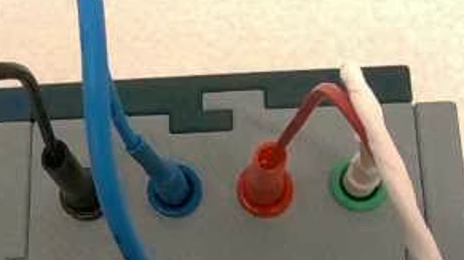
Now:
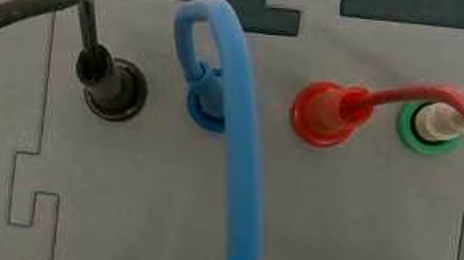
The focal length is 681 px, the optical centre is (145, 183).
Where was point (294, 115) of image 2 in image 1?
[240, 193]
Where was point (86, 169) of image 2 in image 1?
out of view
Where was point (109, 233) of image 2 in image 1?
out of view
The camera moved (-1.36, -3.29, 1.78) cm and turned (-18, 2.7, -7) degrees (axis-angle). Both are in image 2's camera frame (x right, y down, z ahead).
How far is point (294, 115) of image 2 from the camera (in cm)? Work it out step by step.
Same point in image 1: (240, 193)
Lens distortion: small
With the camera's turn undone = (240, 193) rotated by (18, -2.7, 7) degrees = (222, -16)
Shift in y = -16 - 115 = -131 px
Pixels from centre = -16 - 183 = -199 px
Depth = (focal length * move down - pixels from centre * move ahead) / shift = (681 * (-3.29) - (-199) * 1.78) / (-131) = (-2240.49 - (-354.22)) / (-131) = -1886.27 / (-131) = 14.4 cm
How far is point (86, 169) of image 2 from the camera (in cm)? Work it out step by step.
Same point in image 1: out of view, so can't triangulate
Depth: about 15.1 cm
